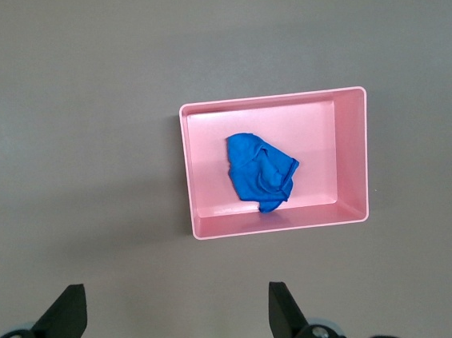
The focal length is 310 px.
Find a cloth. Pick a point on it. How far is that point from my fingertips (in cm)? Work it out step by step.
Where the fingertips would meet: at (177, 288), depth ~ 16.4 cm
Cloth: at (261, 172), depth ~ 62.0 cm
Ahead = object depth - fingertip depth = 62.0 - 16.4 = 45.6 cm
Right of the fingertips ~ 13.7 cm
Down from the fingertips ~ -6.6 cm
Distance = sqrt(ahead**2 + right**2 + down**2) = sqrt(45.6**2 + 13.7**2 + (-6.6)**2) = 48.1 cm
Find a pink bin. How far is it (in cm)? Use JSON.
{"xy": [318, 127], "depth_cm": 62.3}
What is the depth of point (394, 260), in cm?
66.6
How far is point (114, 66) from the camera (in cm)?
59.4
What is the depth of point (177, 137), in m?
0.618
